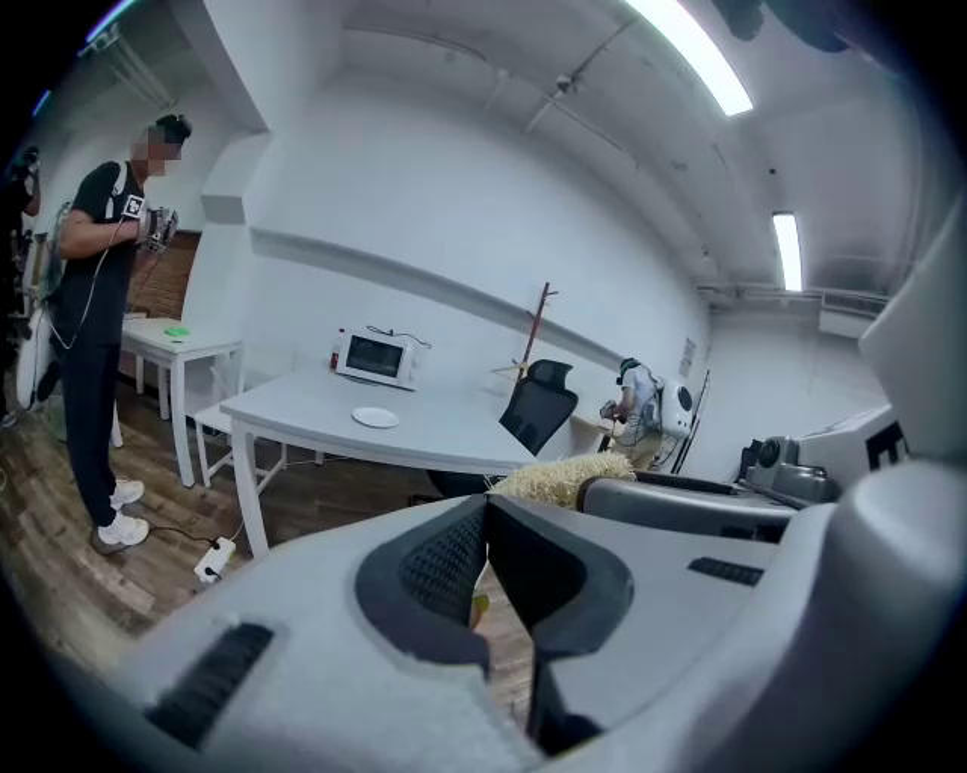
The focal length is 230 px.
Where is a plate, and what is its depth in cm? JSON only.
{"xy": [375, 420], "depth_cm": 65.7}
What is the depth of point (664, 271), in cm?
209.6
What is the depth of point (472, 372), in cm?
173.7
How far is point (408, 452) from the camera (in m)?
0.58
